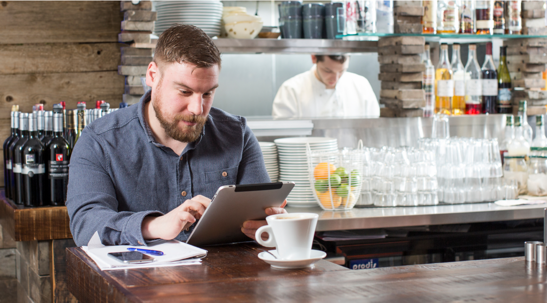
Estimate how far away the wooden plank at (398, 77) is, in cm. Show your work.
Opposite edges: (378, 77), (422, 77)
True size ~ 21.8 cm
Size in pixels = 422 - 378 = 44 px
Focal length ~ 550 px
Depth = focal length * true size / size in pixels = 550 * 21.8 / 44 = 272.5 cm
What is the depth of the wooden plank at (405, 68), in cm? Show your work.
Opposite edges: (379, 68), (425, 68)
True size ~ 22.6 cm
Size in pixels = 425 - 379 = 46 px
Depth = focal length * true size / size in pixels = 550 * 22.6 / 46 = 270.2 cm
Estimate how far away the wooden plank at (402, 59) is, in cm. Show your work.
Opposite edges: (378, 59), (422, 59)
True size ~ 21.7 cm
Size in pixels = 422 - 378 = 44 px
Depth = focal length * true size / size in pixels = 550 * 21.7 / 44 = 271.2 cm
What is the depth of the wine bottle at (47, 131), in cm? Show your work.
Opposite edges: (49, 110), (45, 147)
True size ~ 14.8 cm
Size in pixels = sqrt((49 - 45)**2 + (147 - 110)**2) = 37 px
Depth = focal length * true size / size in pixels = 550 * 14.8 / 37 = 220.0 cm
